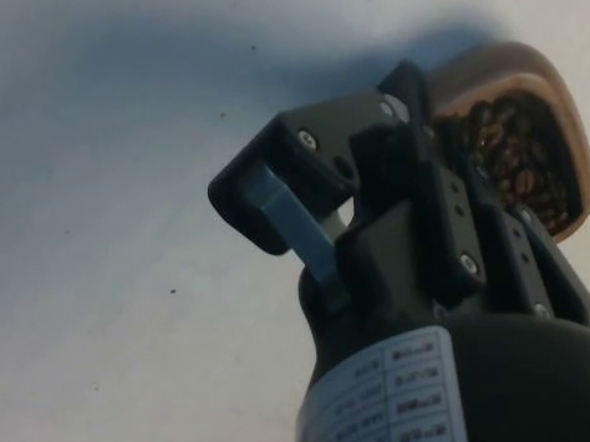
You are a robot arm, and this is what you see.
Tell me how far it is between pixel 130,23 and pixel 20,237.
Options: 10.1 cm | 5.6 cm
10.1 cm

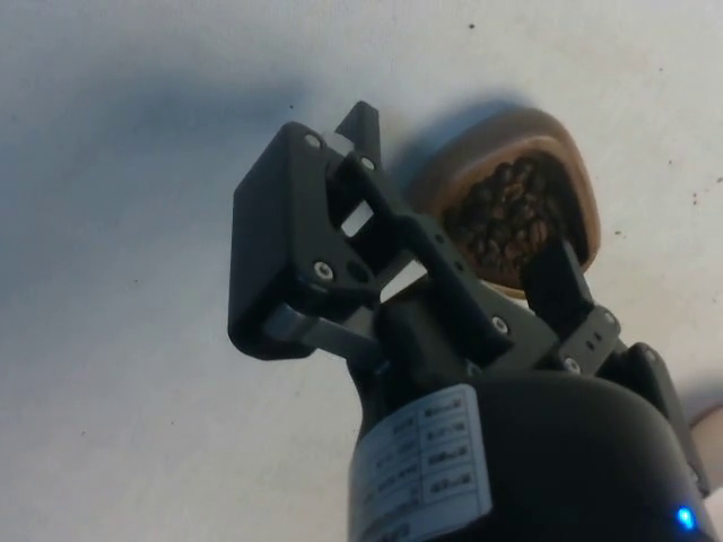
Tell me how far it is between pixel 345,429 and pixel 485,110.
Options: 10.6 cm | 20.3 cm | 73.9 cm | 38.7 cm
20.3 cm

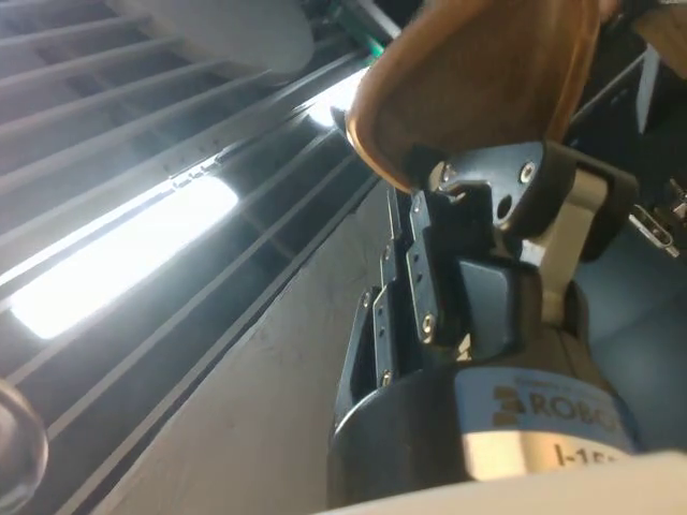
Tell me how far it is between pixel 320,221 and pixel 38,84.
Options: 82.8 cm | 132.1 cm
132.1 cm

